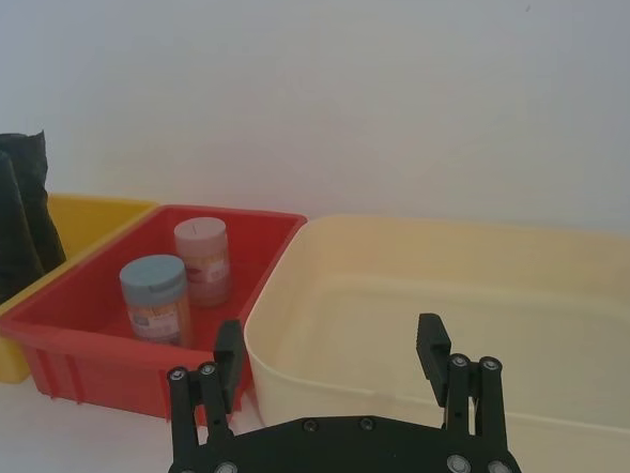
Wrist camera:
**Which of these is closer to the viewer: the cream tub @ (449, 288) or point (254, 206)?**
The cream tub @ (449, 288).

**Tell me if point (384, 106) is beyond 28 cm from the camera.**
Yep.

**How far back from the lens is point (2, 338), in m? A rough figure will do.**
0.30 m.

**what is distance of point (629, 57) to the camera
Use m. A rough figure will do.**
0.38 m.

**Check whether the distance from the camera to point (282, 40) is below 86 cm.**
Yep.

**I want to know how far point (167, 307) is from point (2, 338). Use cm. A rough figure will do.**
12 cm.

